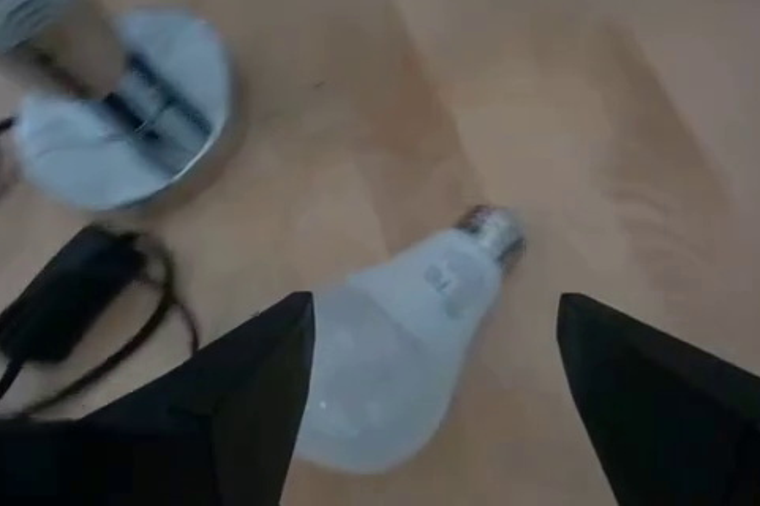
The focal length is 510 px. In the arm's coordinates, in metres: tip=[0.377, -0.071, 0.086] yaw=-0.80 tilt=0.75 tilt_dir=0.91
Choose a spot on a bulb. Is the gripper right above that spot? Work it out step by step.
Bulb: at (402, 315)
Spot straight below the gripper: (443, 348)
Gap right in the picture ≈ -0.011 m
Gap up in the picture ≈ 0.008 m
Picture right, in the arm's axes = (cos(yaw), sin(yaw)) = (cos(-0.80), sin(-0.80)) = (0.697, -0.717)
Picture up, in the arm's axes = (-sin(yaw), cos(yaw)) = (0.717, 0.697)
Move = gap right * picture right + gap up * picture up = -0.011 * (0.697, -0.717) + 0.008 * (0.717, 0.697) = (-0.002, 0.013) m
Target = tip + move = (0.377, -0.071) + (-0.002, 0.013) = (0.375, -0.058) m
Distance to move = sqrt((-0.002)^2 + 0.013^2) = 0.013 m
Lined up (within 0.02 m)? 0.013 < 0.02, so yes
